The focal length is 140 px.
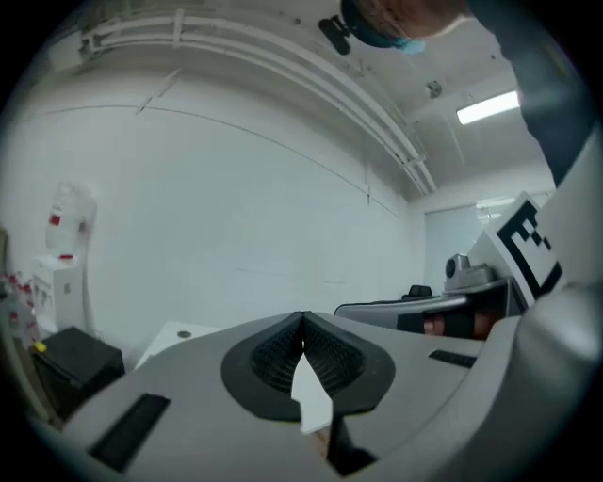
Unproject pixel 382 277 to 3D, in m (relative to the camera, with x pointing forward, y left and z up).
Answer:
(1.671, -1.060, -0.463)

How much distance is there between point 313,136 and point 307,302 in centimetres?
162.7

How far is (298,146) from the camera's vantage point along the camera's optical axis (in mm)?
1196

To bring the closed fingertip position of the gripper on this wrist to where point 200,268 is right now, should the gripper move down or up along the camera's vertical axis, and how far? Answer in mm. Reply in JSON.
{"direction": "down", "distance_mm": 115}

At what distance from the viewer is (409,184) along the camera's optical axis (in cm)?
239.1

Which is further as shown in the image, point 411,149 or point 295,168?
point 411,149

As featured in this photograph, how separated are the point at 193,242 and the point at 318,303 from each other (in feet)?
3.450

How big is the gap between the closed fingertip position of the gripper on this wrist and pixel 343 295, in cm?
134.3

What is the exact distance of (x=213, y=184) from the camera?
2.733 feet

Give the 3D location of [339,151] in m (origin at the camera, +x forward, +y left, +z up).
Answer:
(1.488, -0.454, 1.073)

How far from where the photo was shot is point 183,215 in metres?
0.733

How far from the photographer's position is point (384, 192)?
189.9 centimetres

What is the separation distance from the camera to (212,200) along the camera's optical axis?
828mm

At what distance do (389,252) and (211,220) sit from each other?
206.9 cm

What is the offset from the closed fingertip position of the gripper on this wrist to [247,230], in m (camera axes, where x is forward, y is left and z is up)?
(0.821, 0.374, 0.131)

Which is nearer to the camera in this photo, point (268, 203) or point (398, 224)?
point (268, 203)

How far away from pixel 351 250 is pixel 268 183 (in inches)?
40.13

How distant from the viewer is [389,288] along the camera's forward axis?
1.742 m

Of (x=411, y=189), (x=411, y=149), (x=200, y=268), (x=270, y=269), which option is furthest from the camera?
(x=411, y=189)

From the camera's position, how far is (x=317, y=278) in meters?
1.180

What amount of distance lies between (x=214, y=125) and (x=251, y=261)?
110.6cm

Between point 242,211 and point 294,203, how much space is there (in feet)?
1.357

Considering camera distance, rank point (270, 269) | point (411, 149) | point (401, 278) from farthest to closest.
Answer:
point (401, 278) > point (411, 149) > point (270, 269)

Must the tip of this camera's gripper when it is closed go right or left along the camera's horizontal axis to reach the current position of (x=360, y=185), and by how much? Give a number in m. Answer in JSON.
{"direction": "right", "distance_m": 0.715}

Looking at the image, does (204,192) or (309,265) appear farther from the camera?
(309,265)

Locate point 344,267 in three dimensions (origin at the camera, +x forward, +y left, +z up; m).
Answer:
(1.339, -0.420, -0.256)

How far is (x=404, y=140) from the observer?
50.20 inches
